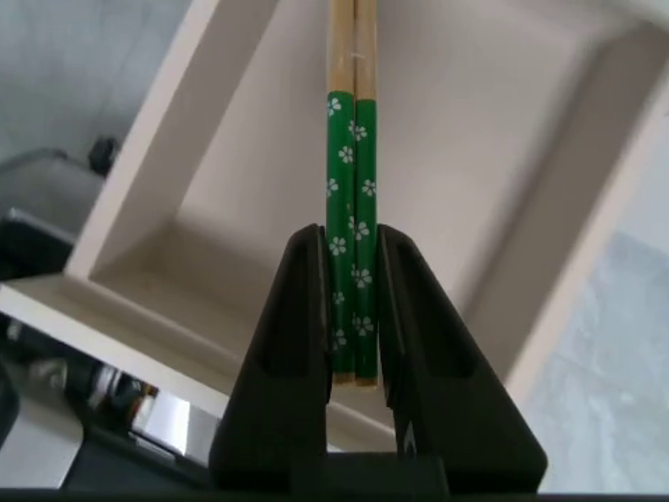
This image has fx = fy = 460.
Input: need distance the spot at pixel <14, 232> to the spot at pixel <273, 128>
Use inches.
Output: 16.0 inches
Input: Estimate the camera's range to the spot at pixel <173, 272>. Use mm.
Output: 472 millimeters
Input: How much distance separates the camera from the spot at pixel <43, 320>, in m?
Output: 0.287 meters
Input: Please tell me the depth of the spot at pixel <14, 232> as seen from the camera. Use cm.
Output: 59.7 centimeters
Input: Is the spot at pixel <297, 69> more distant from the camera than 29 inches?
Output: no
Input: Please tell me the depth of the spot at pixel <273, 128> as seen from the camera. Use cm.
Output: 46.7 centimeters
